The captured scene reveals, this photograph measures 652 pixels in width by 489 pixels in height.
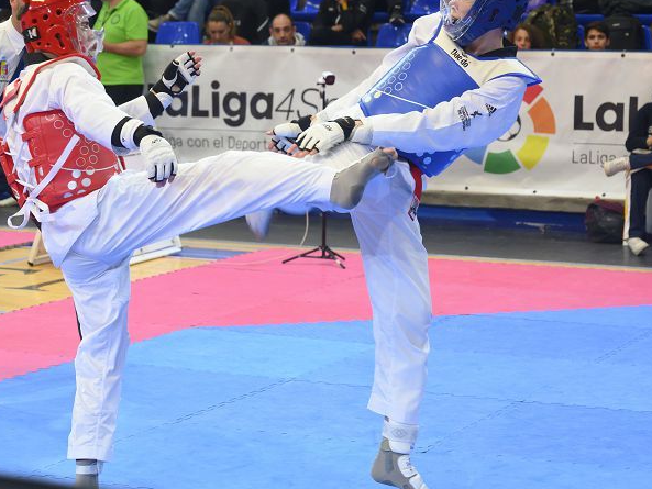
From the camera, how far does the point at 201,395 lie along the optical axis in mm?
6277

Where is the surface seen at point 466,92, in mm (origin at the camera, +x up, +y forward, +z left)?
(537, 4566, -497)

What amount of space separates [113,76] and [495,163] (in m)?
3.45

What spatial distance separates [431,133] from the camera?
446cm

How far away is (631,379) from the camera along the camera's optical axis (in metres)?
6.69

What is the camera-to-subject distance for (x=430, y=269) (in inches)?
380

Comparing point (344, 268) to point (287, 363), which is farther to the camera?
point (344, 268)

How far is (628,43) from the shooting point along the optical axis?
1146cm

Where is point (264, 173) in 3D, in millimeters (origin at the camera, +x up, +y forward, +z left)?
(236, 4236, 203)

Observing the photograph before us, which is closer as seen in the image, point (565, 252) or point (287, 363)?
point (287, 363)

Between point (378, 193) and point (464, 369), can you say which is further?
point (464, 369)

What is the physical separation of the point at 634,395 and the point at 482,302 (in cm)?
221

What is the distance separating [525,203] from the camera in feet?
37.4

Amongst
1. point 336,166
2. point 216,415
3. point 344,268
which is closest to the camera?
point 336,166

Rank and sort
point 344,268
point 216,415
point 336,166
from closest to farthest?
point 336,166 < point 216,415 < point 344,268

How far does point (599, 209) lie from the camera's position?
428 inches

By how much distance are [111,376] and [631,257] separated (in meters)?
6.51

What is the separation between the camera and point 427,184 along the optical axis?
11.7 meters

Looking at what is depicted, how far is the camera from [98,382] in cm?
450

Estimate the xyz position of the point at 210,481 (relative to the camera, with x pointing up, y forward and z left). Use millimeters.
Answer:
(-921, 5009, 449)

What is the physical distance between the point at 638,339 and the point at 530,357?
2.71 ft

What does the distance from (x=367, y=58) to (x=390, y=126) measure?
7138mm

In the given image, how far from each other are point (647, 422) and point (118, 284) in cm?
268
